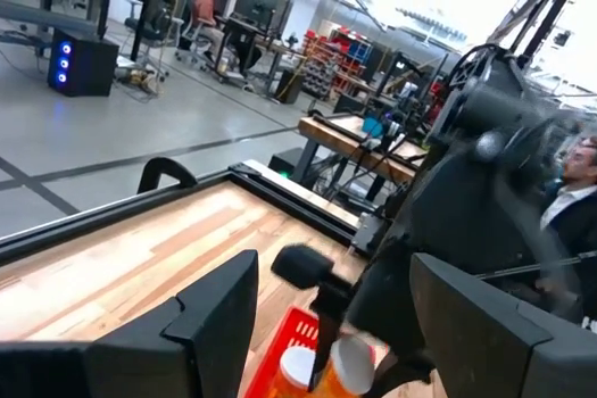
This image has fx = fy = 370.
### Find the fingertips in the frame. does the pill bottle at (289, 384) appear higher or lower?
Lower

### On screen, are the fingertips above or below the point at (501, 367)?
Above

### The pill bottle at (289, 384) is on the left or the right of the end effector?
Left

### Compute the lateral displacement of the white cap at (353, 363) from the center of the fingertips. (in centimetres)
Right by 2.7 centimetres

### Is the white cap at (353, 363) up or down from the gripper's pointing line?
Down

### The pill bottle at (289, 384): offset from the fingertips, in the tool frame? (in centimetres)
Left by 2.6 centimetres / down by 20.9 centimetres / forward by 16.2 centimetres

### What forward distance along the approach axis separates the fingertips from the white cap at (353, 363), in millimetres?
137 millimetres

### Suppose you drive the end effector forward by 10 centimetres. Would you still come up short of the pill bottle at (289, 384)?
Yes

